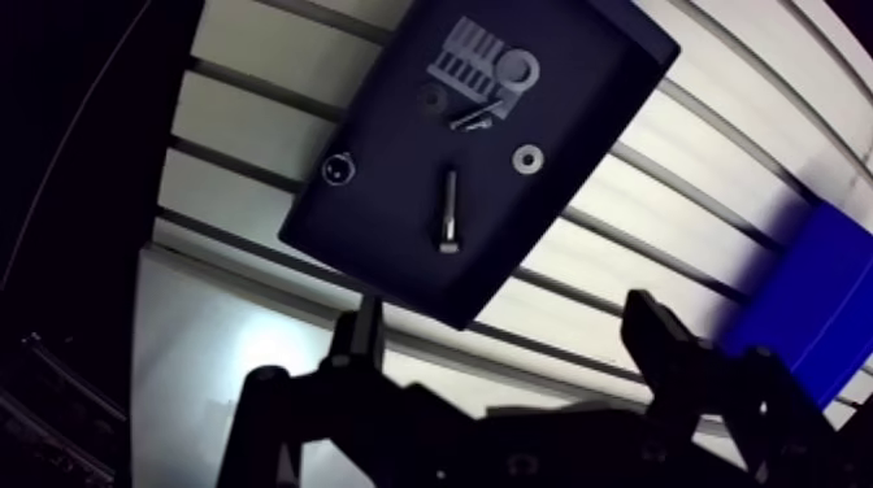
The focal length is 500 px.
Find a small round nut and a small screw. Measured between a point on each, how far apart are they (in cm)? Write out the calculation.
Small round nut: at (339, 166), depth ≈ 26.9 cm
Small screw: at (474, 114), depth ≈ 25.7 cm
Gap across the image ≈ 7.7 cm
Depth gap = 26.9 − 25.7 = 1.2 cm
Total distance = √(gap across the image² + depth gap²) = √(7.7² + 1.2²) = 7.8 cm
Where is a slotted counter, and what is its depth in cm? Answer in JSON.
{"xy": [612, 234], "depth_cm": 31.5}
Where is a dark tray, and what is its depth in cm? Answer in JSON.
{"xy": [376, 227], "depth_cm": 29.3}
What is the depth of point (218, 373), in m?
0.342
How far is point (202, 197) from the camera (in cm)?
28.9
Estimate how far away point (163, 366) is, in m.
0.339
